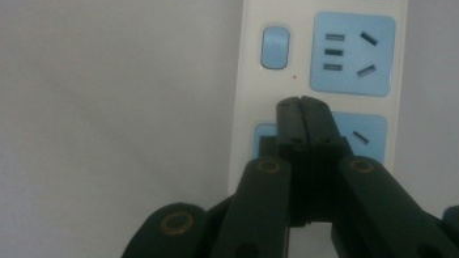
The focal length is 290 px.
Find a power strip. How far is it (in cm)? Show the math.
Position in the image: (323, 36)
Opposite edges: (239, 61), (401, 74)
Apparent size = √((401 − 239)² + (74 − 61)²) = 163 px
Physical size ≈ 6.9 cm
Distance = focal length × physical size / apparent size = 290 × 6.9 / 163 = 12.3 cm
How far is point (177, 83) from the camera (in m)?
0.15
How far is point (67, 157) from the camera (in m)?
0.16
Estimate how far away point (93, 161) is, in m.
0.16
